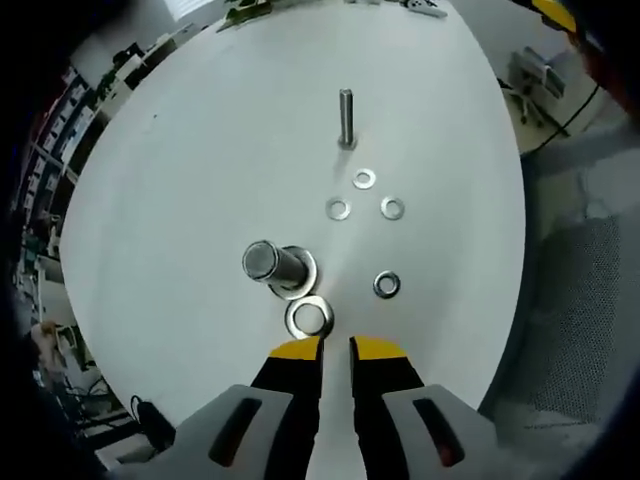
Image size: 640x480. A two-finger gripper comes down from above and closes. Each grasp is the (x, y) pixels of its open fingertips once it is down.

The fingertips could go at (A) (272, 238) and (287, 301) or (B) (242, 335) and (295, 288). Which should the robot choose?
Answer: A

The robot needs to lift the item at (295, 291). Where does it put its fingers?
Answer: [[268, 300], [294, 236]]

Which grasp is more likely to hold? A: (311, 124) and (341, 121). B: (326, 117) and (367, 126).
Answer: B

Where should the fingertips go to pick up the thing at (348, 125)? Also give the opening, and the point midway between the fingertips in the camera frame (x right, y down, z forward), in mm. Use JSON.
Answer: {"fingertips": [[330, 115], [363, 125]], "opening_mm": 29, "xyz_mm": [10, -98, 147]}

